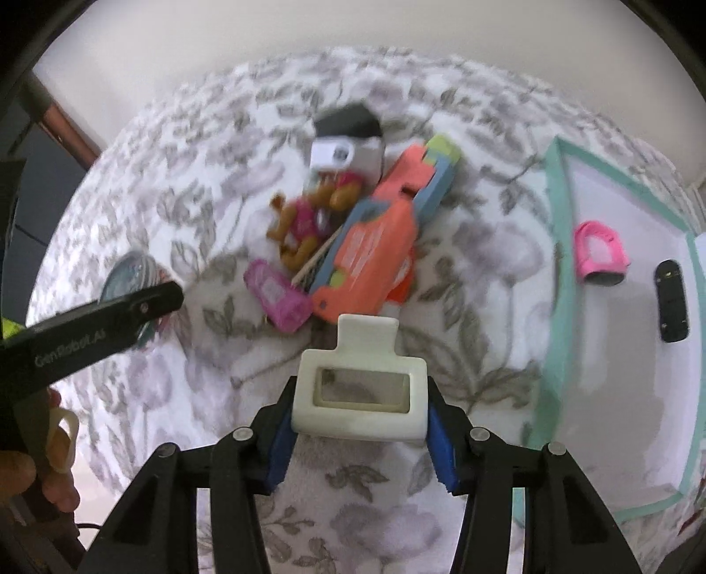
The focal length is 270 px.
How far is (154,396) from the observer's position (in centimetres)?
16.5

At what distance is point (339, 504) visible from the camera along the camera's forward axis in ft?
0.435

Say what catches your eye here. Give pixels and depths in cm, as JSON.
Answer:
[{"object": "cream rubber case", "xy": [360, 392], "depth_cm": 15.0}, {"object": "pink tube", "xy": [277, 296], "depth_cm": 12.9}, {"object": "black charger", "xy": [348, 121], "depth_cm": 18.2}, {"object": "toy dog", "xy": [316, 217], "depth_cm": 15.9}, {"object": "orange carrot-knife toy", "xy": [375, 251], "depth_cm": 12.9}]

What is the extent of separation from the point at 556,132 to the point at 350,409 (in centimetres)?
34.0

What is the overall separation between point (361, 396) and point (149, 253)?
24.2 cm

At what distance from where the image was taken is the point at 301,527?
129 mm

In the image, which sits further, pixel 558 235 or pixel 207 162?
pixel 207 162

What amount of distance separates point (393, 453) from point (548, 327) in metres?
0.126

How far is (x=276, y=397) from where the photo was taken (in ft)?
0.512

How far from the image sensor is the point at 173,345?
17.5 centimetres

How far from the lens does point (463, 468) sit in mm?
64

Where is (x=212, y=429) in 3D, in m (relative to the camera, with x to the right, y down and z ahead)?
(-0.099, 0.080, 0.154)

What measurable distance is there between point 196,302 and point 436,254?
0.585 feet

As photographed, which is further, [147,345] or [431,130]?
[431,130]

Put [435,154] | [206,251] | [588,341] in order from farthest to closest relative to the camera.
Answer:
[206,251] → [435,154] → [588,341]

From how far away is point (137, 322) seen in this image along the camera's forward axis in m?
0.104

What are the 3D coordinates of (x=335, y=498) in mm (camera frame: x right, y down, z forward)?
(-13, 112, 134)

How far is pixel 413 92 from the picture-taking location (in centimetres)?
22.3
